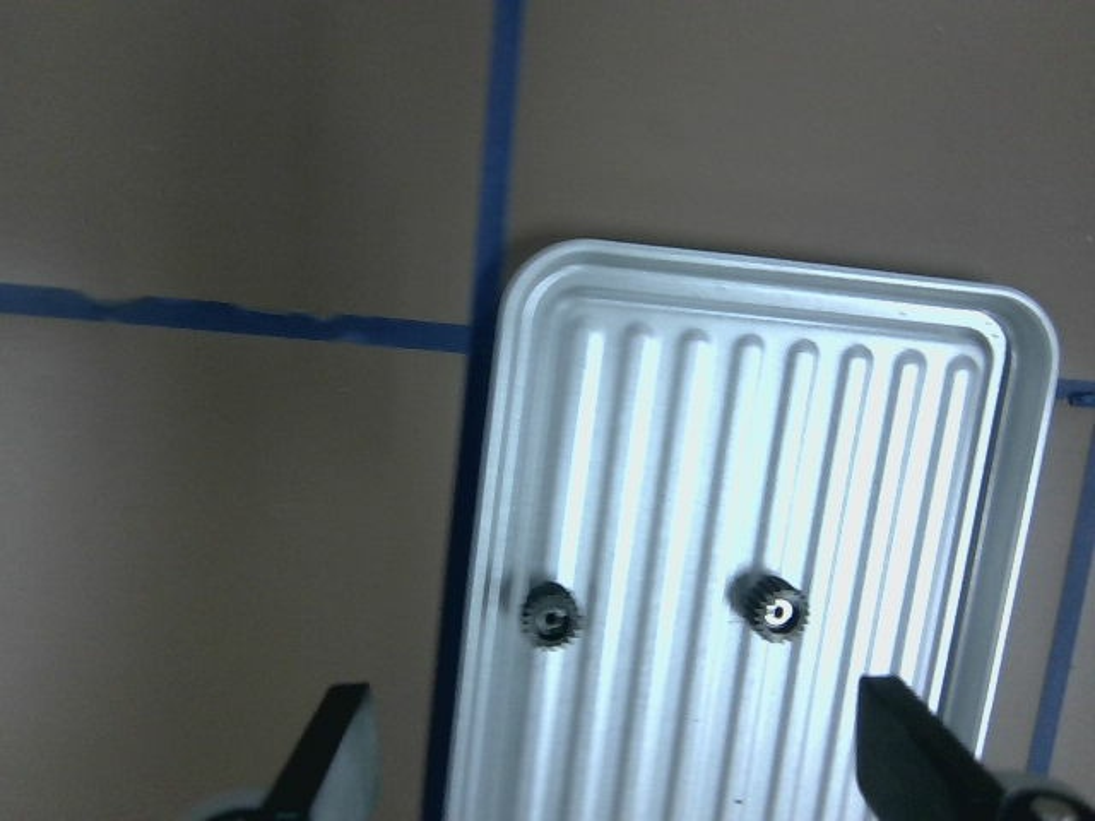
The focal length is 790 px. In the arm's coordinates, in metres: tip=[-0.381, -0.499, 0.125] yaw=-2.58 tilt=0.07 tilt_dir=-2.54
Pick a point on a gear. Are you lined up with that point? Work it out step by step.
Gear: at (550, 614)
Spot straight below the gripper: (561, 541)
Offset right in the picture ≈ -0.006 m
Offset up in the picture ≈ -0.026 m
Picture right, in the arm's axes = (cos(yaw), sin(yaw)) = (cos(-2.58), sin(-2.58)) = (-0.846, -0.533)
Picture up, in the arm's axes = (-sin(yaw), cos(yaw)) = (0.533, -0.846)
Move = offset right · picture right + offset up · picture up = -0.006 · (-0.846, -0.533) + (-0.026) · (0.533, -0.846) = (-0.009, 0.025) m
New position = tip + move = (-0.381, -0.499) + (-0.009, 0.025) = (-0.390, -0.474) m
Distance to move = √((-0.009)² + 0.025²) = 0.027 m
Lined up (within 0.02 m)? 0.027 ≥ 0.02, so no
